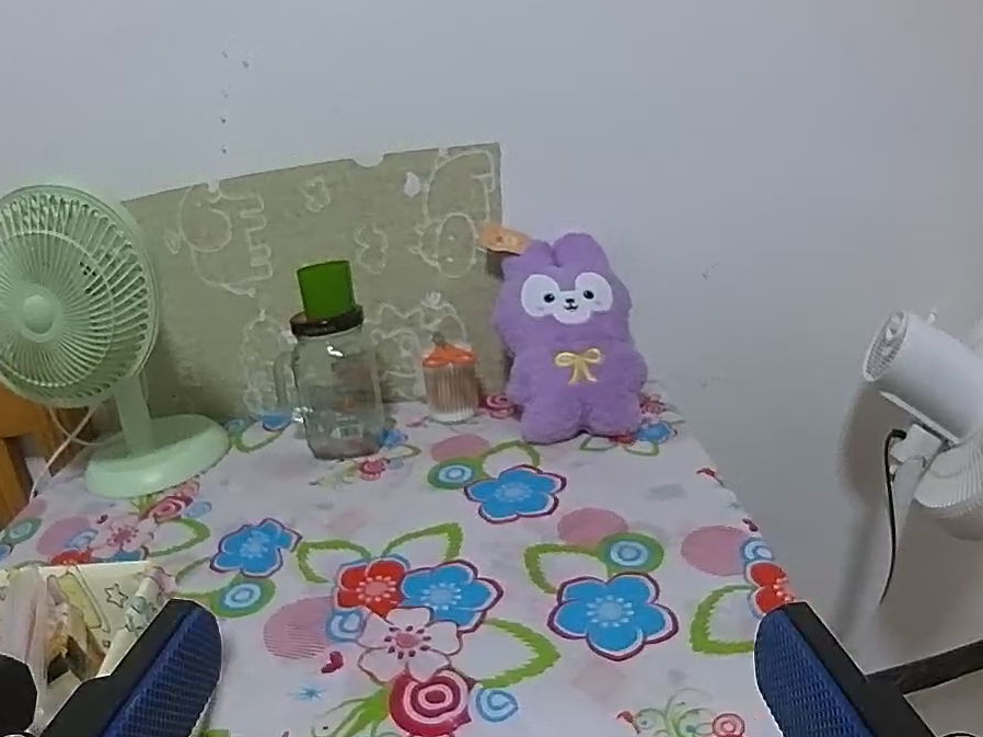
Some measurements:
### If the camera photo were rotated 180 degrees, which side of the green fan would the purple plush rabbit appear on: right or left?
left

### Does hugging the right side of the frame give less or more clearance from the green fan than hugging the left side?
more

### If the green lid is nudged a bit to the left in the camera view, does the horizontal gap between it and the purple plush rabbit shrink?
no

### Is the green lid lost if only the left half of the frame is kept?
no

